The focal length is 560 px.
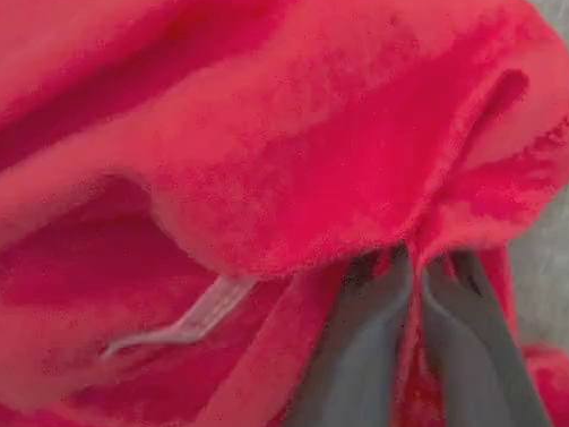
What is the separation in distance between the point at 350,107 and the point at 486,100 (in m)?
0.03

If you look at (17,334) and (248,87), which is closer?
(248,87)

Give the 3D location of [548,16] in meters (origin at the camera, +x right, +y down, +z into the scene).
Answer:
(0.059, -0.044, 0.114)

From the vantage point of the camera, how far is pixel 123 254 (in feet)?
0.36

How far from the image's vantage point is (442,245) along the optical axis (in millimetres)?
89

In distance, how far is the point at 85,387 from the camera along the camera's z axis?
0.397 feet

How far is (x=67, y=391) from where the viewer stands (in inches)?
4.73

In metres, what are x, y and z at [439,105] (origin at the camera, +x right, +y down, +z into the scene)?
(0.026, -0.018, 0.091)

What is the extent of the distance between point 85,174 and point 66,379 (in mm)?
47

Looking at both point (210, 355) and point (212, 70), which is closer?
point (212, 70)

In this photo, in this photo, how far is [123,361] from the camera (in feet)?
0.38

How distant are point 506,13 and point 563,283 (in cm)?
5.5

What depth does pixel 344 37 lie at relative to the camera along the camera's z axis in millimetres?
86

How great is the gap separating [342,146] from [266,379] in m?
0.05

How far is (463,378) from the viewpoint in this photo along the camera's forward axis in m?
0.07

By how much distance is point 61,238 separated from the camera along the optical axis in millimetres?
109

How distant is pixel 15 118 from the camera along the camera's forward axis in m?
0.09

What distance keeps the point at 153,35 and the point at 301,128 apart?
0.03 meters

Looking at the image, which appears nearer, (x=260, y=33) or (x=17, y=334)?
(x=260, y=33)

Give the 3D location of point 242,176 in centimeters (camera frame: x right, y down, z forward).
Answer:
(-0.6, -0.6, 8.6)

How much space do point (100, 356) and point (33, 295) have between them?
16 millimetres
